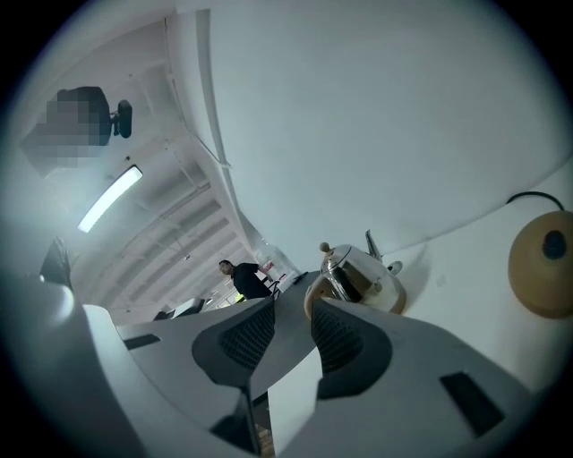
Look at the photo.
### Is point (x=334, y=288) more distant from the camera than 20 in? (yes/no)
No

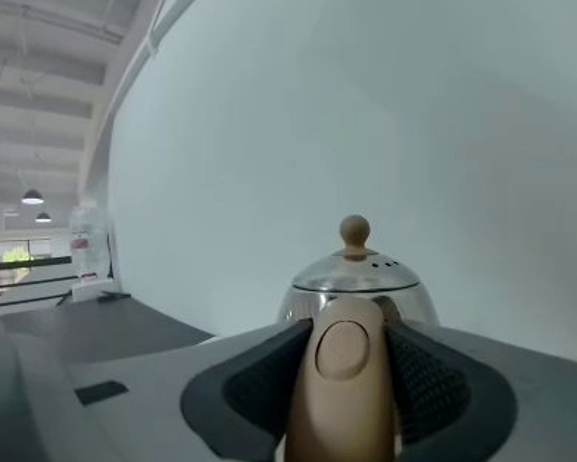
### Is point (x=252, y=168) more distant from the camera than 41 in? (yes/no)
No

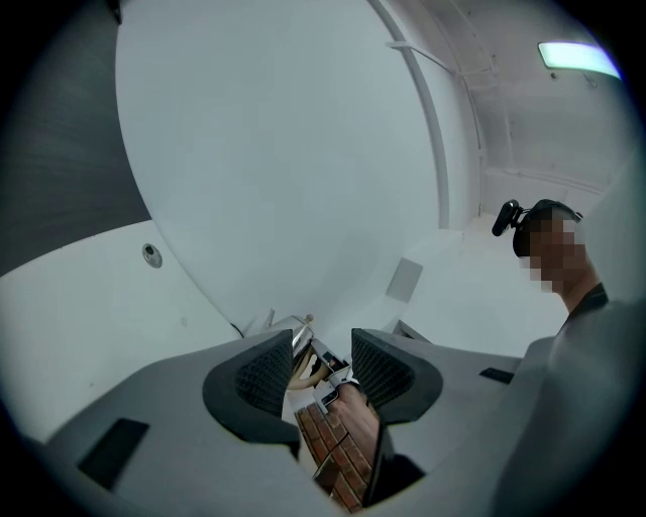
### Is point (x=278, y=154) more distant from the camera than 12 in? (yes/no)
Yes

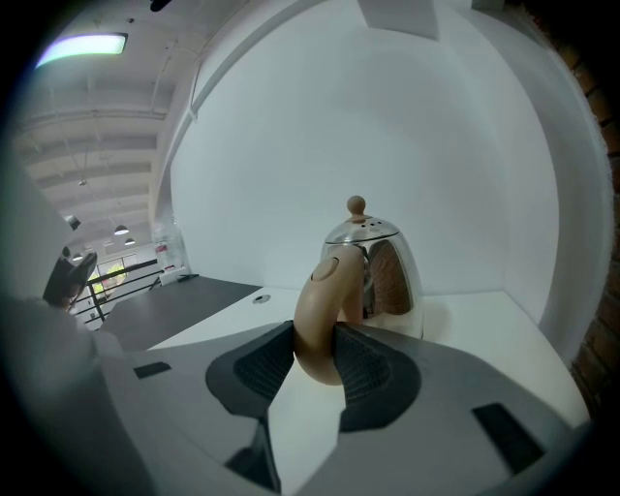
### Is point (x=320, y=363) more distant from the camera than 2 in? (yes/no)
Yes

